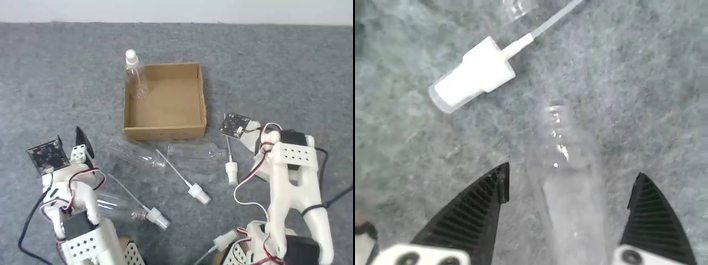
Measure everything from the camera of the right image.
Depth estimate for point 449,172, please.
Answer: 16.5 centimeters from the camera.
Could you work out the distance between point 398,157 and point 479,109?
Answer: 6.1 centimeters or so.
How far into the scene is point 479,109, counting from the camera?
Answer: About 15.1 centimeters.
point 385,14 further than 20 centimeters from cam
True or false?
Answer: false
